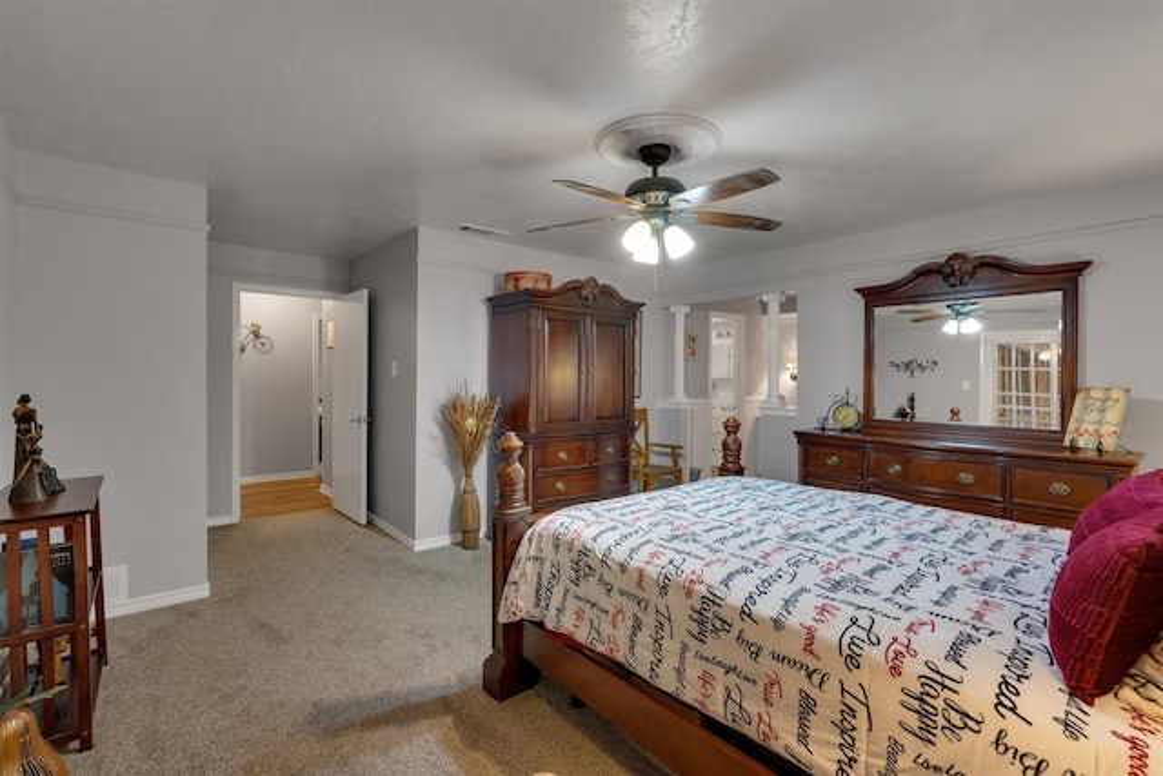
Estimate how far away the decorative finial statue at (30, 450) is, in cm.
202.5
